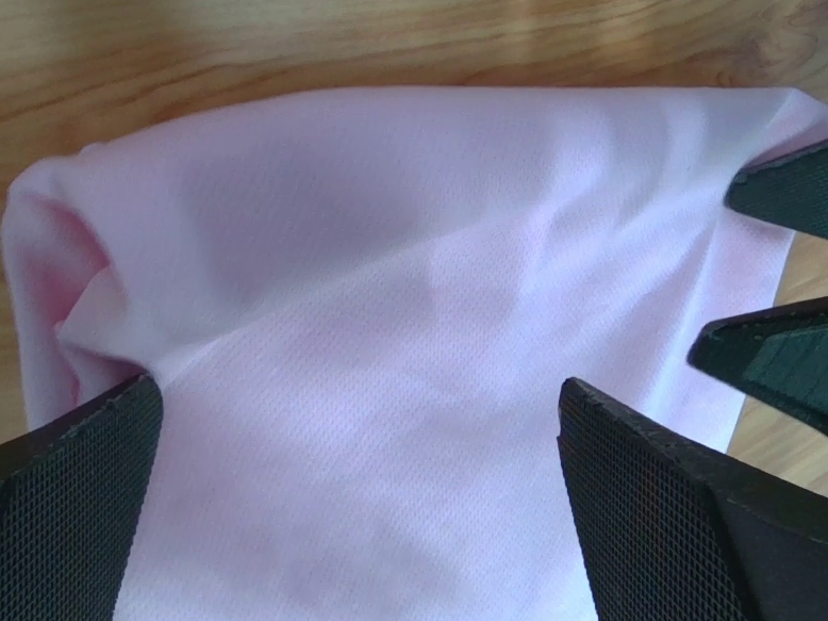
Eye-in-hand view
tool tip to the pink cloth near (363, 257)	0.030 metres
